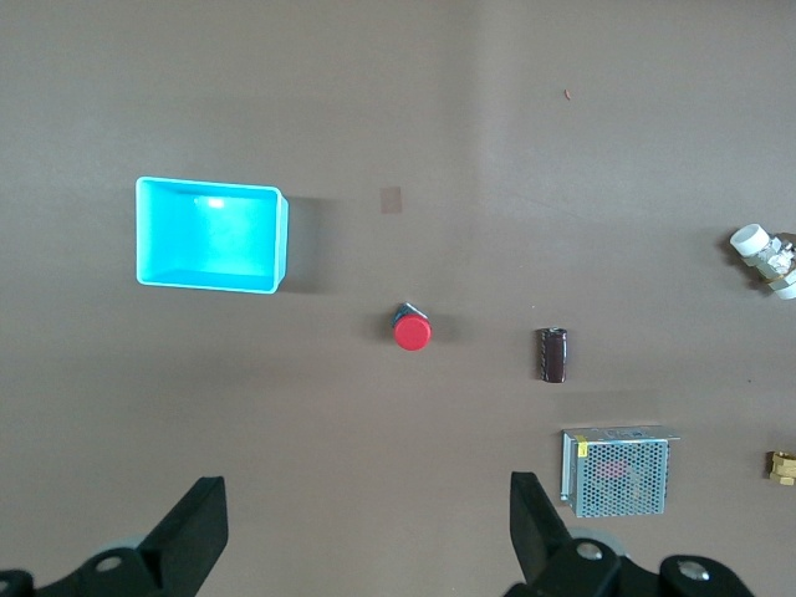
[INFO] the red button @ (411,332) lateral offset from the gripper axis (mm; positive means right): 19
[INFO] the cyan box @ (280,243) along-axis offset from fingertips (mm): 357
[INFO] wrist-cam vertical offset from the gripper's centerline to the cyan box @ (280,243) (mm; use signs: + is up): 96
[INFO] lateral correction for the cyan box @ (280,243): left
